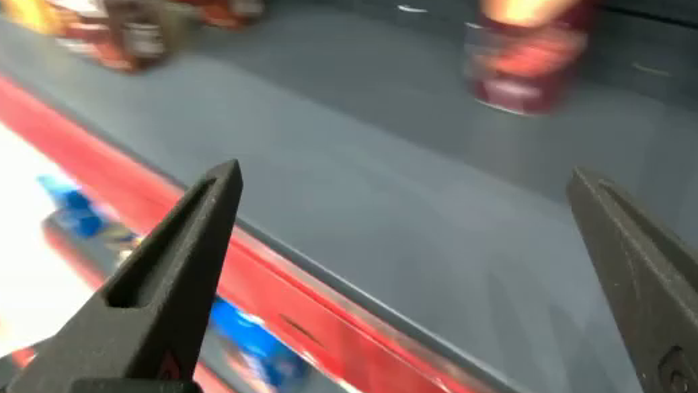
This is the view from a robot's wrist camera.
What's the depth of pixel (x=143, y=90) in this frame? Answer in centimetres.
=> 40.1 centimeters
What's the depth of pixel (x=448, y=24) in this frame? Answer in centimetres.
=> 43.7 centimeters
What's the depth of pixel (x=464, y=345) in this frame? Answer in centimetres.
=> 21.3 centimeters
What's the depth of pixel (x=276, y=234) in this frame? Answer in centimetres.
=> 27.0 centimeters
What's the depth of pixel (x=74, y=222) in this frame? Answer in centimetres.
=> 79.2 centimeters
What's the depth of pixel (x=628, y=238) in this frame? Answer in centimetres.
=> 9.3 centimeters
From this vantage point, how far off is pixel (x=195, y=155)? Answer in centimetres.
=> 33.0 centimeters
